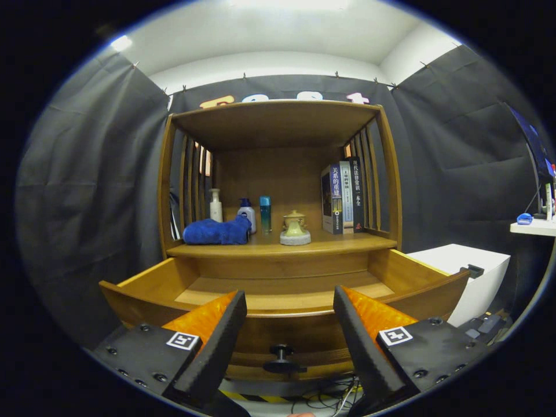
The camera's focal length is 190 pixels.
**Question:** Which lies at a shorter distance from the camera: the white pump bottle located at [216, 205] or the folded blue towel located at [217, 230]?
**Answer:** the folded blue towel

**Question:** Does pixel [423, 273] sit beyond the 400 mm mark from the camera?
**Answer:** no

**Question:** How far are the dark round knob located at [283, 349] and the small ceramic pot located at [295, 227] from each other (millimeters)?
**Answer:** roughly 337 mm

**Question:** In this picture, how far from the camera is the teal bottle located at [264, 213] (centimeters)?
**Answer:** roughly 69 cm

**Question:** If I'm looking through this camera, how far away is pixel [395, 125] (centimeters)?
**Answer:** roughly 118 cm

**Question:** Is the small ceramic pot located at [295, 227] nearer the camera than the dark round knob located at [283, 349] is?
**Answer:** no

